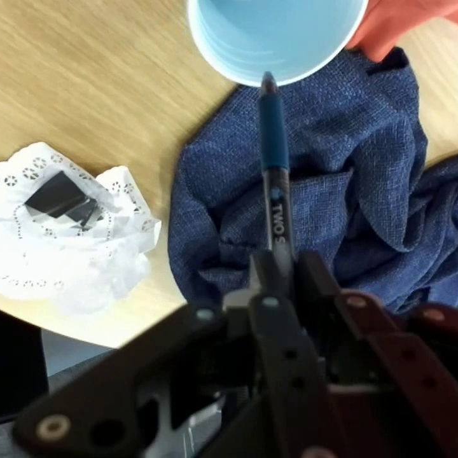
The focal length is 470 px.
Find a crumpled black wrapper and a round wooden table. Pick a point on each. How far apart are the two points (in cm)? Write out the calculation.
Crumpled black wrapper: at (59, 196), depth ≈ 43.0 cm
Round wooden table: at (75, 70), depth ≈ 37.6 cm
Difference across the image ≈ 10.2 cm
Depth difference = 43.0 - 37.6 = 5.4 cm
Straight-line distance = √(difference across the image² + depth difference²) = √(10.2² + 5.4²) = 11.5 cm
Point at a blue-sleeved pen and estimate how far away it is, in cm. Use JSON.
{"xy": [274, 130], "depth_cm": 17.9}
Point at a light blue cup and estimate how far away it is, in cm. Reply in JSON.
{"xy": [275, 32], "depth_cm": 28.6}
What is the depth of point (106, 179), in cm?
44.5
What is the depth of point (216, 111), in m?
0.419
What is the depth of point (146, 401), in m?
0.096
